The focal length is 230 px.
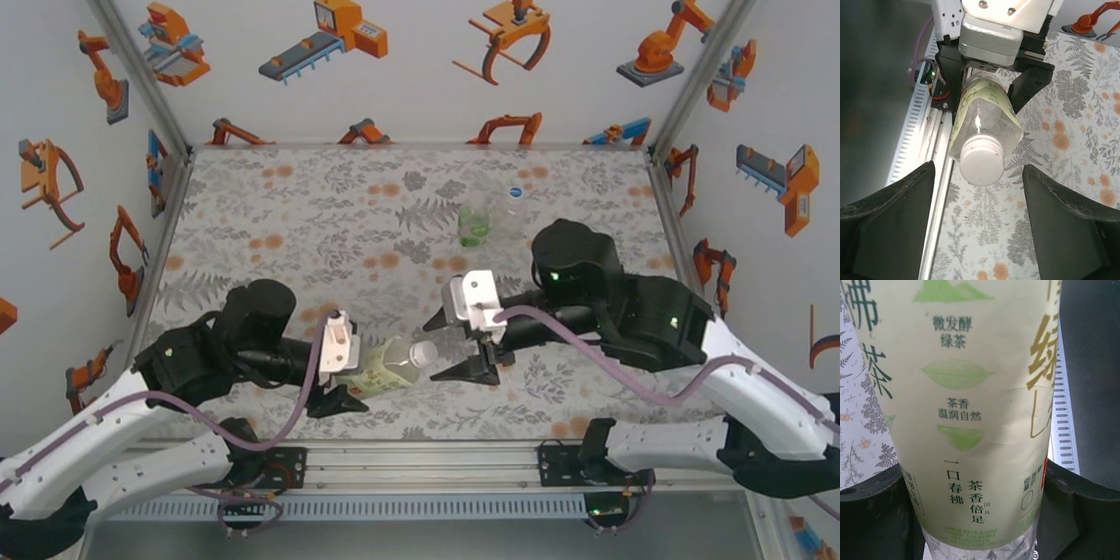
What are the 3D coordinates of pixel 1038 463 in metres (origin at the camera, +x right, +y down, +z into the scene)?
(0.021, 0.015, 0.081)

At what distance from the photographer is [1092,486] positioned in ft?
0.28

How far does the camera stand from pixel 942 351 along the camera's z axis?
0.173 ft

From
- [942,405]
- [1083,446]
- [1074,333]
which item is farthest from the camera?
[1074,333]

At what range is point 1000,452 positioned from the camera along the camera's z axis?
0.07 meters

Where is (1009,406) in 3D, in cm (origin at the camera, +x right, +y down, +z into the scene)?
(0.8, -0.4, 6.2)

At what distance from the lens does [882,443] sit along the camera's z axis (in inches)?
15.05

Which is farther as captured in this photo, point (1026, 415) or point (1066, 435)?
point (1066, 435)

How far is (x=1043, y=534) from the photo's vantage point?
4.15 inches

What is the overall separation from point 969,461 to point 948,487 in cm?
1.5

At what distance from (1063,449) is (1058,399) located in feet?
0.28

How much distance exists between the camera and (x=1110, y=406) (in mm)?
388

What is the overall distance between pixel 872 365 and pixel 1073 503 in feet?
0.24

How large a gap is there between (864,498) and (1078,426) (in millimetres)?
374

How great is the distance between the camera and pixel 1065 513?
0.08 metres

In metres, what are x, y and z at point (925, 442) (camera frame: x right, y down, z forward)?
(-0.016, 0.007, 0.069)

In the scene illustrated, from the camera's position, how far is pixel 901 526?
0.299 ft

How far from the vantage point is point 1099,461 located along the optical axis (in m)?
0.37

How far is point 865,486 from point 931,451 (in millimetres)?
36

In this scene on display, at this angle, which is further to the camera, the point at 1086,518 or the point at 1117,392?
the point at 1117,392

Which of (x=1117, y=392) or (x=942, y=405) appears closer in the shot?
(x=942, y=405)

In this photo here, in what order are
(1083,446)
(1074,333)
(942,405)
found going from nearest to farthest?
(942,405) < (1083,446) < (1074,333)

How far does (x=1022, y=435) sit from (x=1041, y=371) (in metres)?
0.02
